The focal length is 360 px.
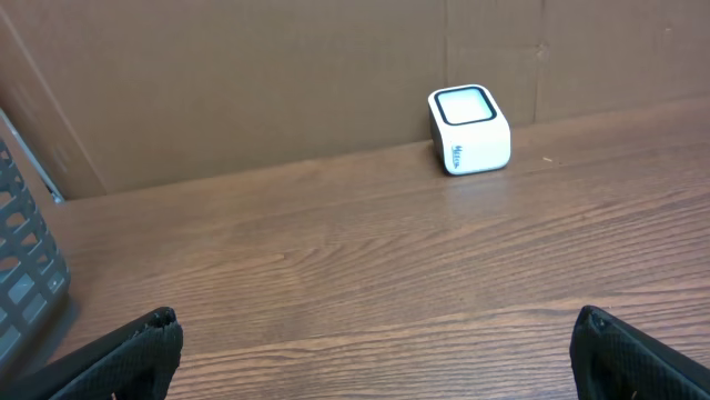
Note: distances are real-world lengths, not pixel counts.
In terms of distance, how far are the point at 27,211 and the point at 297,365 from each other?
0.280 metres

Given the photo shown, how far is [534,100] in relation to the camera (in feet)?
1.955

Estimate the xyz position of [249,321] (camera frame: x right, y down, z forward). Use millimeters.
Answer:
(-98, 110, 328)

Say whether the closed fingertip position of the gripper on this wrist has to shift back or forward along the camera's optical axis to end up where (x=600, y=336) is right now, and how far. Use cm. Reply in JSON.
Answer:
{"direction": "back", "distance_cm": 2.4}

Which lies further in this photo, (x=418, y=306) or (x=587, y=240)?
(x=587, y=240)

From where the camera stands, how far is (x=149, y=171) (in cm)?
66.8

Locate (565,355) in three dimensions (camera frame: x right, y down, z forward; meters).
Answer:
(0.045, 0.033, 0.077)

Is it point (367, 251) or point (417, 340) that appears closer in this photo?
point (417, 340)

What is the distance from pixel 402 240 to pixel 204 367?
0.727 feet

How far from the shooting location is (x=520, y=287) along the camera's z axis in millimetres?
311

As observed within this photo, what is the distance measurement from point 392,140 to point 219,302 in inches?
15.70

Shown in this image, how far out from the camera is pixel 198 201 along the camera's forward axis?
0.559 m

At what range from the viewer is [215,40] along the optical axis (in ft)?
1.803

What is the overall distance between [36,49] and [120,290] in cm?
44.4

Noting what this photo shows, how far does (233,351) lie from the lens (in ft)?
0.989

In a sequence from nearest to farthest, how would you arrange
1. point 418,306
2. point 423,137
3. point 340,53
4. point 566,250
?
point 418,306
point 566,250
point 340,53
point 423,137

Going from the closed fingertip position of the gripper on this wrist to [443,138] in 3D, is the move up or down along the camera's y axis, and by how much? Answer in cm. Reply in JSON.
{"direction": "up", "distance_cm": 11.7}

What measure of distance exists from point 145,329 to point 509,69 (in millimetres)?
620

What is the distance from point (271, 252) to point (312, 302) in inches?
3.98

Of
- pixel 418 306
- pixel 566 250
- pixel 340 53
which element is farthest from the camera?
pixel 340 53

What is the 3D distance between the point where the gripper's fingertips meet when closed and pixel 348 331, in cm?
21.9

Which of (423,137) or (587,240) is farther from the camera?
(423,137)

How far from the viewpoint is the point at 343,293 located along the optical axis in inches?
13.38

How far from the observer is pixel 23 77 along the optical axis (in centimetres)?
58.1

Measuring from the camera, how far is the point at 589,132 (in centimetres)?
54.5

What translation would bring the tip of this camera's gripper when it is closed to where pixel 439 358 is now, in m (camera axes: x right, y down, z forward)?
(0.063, 0.083, 0.172)

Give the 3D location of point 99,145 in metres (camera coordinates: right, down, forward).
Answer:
(-0.462, -0.101, 0.642)
